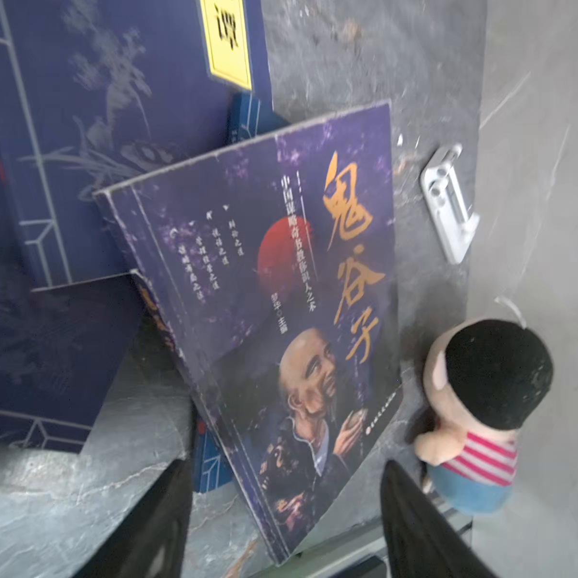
Could the gripper sweep through the whole left half of the photo and hit the doll?
[A] yes
[B] no
[B] no

Which appears later when sweeping across the photo from right to left, the doll or the navy book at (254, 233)?
[A] the navy book
[B] the doll
[A] the navy book

Is `depth(the navy book) - depth(the doll)` positive or negative?
[A] negative
[B] positive
[A] negative

In top-left-origin pixel coordinates, is the y of the navy book minus the y of the doll negative or positive?
[A] positive
[B] negative
[B] negative

Subtracting the camera distance of the doll from that of the navy book, is the result positive or negative?
[A] positive
[B] negative
[B] negative

